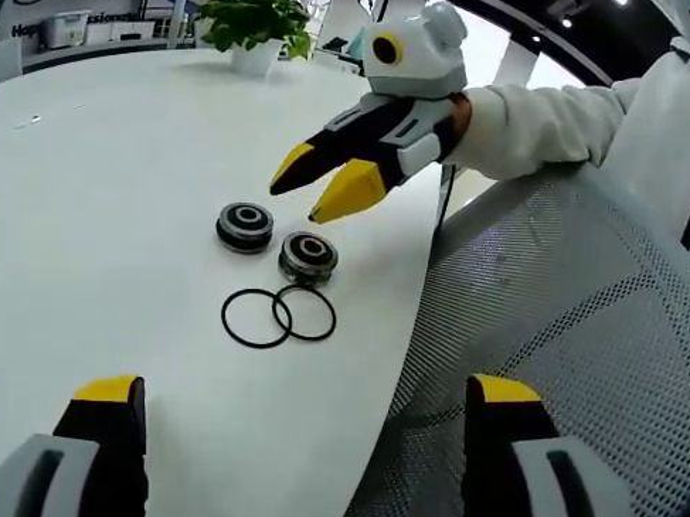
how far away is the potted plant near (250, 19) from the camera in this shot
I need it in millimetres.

~596 millimetres

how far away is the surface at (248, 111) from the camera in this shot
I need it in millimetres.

~463 millimetres

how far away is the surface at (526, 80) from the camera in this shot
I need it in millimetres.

~4033 millimetres

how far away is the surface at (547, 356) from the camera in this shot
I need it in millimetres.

~149 millimetres

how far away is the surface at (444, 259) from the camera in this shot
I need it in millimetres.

~329 millimetres

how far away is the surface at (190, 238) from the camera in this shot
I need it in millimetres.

~204 millimetres

